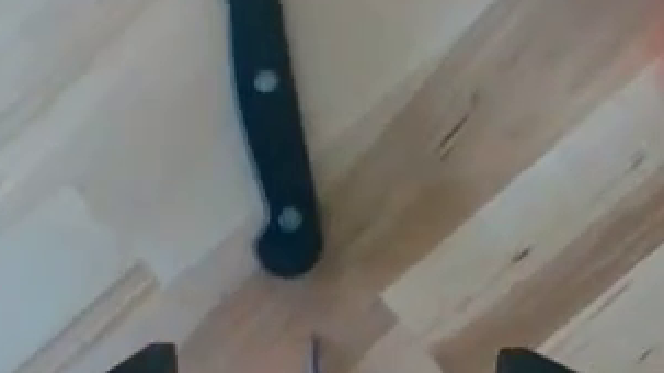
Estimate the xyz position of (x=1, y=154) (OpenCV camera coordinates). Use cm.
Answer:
(-10.0, -1.0, 20.9)

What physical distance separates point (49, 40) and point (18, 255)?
65 mm

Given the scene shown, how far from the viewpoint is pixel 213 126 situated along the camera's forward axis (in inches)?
8.46

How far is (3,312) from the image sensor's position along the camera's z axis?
0.207 metres

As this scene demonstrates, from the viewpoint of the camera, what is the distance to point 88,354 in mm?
210

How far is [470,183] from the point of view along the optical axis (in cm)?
22.2

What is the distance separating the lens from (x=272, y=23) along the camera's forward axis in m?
0.211

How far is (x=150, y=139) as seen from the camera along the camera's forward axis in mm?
213

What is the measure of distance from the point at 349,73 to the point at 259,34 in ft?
0.097

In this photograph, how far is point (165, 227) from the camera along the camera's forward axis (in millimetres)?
213

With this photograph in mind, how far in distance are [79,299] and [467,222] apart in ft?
0.397

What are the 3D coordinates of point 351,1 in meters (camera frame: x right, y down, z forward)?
(0.005, -0.055, 0.220)

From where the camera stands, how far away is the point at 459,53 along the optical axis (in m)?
0.222

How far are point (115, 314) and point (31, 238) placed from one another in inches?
1.36

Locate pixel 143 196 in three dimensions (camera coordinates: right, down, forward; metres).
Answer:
(-0.057, 0.003, 0.213)

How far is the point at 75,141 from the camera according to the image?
8.31 inches

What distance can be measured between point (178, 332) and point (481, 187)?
0.336ft
